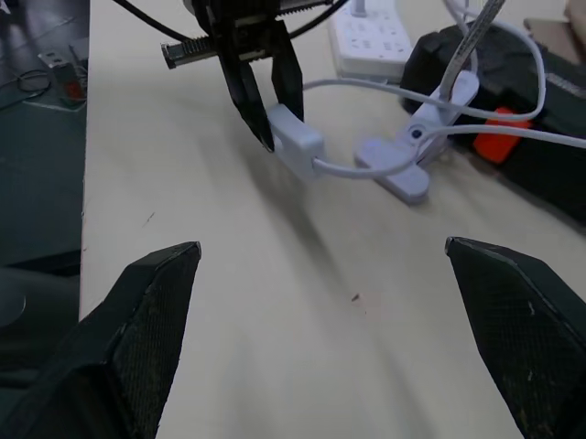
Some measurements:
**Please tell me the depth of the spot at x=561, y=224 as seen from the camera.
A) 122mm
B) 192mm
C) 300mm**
C) 300mm

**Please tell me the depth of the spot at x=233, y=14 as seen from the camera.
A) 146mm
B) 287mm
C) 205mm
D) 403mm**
C) 205mm

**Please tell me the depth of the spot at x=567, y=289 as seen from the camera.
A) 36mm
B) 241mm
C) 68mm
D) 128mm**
C) 68mm

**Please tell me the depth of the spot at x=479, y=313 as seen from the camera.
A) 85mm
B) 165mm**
A) 85mm

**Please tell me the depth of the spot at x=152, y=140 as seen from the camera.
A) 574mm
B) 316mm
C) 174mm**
B) 316mm

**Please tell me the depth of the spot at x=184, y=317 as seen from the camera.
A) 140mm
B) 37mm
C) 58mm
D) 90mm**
D) 90mm

